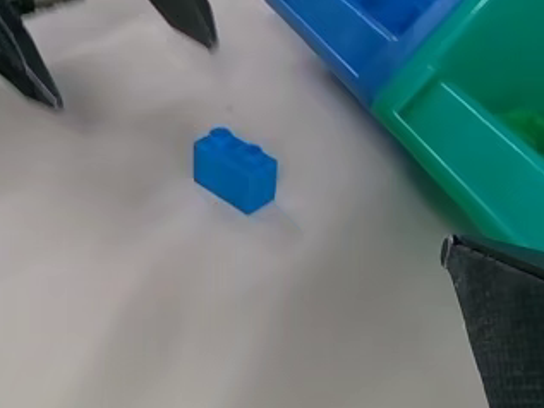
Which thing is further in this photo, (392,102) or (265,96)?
(265,96)

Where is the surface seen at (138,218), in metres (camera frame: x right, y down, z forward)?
(-0.050, 0.005, 0.247)

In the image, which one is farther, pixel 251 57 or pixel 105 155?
pixel 251 57

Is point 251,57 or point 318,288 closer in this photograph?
point 318,288

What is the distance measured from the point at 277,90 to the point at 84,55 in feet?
0.319

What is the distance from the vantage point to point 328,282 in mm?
229

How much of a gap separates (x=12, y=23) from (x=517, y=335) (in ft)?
0.825

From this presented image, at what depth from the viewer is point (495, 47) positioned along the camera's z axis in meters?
0.255

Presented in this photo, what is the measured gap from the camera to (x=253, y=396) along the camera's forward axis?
19.4 cm

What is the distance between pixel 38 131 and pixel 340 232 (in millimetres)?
134

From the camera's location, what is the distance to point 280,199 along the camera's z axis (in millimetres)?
260

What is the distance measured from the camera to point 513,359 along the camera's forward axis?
0.088m

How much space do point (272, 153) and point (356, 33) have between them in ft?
0.201

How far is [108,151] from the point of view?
0.275m

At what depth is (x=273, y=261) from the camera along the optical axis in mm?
235

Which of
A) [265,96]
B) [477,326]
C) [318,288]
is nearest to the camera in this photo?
[477,326]

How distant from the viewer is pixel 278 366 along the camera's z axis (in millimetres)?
202

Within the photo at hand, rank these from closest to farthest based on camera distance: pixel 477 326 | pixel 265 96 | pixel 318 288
pixel 477 326 < pixel 318 288 < pixel 265 96

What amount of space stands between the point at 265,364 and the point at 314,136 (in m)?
0.120

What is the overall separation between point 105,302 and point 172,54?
0.531 feet

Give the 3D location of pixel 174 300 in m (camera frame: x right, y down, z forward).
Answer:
(-0.032, 0.031, 0.218)

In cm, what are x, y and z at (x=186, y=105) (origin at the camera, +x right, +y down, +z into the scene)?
(-3.9, -4.5, 30.4)

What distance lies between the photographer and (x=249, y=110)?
0.305 meters
